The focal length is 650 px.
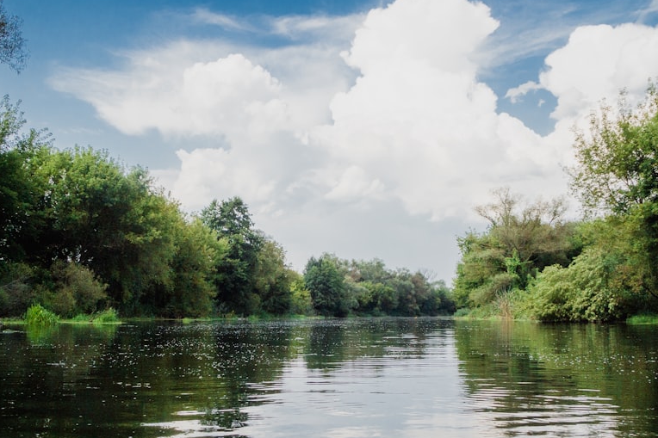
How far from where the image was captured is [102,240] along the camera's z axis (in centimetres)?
5364

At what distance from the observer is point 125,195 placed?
2116 inches

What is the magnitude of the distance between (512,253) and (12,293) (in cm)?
4432

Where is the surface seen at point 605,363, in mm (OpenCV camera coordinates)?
(5128, 2690, 11838)

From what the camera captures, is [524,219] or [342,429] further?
[524,219]

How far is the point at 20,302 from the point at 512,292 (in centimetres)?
3913

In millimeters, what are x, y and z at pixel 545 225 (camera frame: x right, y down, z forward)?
(20819, 580, 61715)

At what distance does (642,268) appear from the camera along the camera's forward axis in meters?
39.1

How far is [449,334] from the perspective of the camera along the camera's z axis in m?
27.7

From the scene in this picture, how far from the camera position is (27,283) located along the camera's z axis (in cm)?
3966

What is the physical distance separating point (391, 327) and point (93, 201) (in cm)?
2629

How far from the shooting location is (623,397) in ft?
23.9

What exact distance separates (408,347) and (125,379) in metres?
10.3

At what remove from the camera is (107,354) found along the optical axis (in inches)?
546

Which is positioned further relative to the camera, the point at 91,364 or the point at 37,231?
the point at 37,231

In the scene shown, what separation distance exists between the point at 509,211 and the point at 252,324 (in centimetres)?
2902

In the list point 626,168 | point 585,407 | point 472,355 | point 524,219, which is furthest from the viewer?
point 524,219

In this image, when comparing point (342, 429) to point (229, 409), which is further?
point (229, 409)

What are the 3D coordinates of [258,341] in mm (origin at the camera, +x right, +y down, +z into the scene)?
(-2248, 3939, 21123)

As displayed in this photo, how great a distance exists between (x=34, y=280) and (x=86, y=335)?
2373 cm

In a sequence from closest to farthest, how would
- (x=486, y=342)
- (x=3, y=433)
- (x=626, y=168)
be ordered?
(x=3, y=433)
(x=486, y=342)
(x=626, y=168)

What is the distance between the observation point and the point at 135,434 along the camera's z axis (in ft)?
17.5

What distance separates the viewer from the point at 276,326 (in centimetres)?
4135
